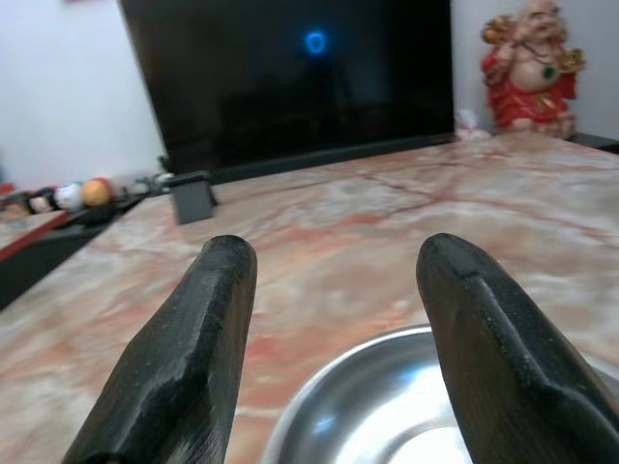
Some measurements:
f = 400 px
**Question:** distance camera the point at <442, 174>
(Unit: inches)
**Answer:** roughly 26in

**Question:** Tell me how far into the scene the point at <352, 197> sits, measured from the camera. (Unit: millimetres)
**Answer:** roughly 632mm

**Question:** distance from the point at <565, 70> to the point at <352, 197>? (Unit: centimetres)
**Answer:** roughly 109cm

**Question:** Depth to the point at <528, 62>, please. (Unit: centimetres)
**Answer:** roughly 126cm

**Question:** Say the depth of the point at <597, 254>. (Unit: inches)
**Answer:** roughly 14in

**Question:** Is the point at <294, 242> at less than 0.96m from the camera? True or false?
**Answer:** true

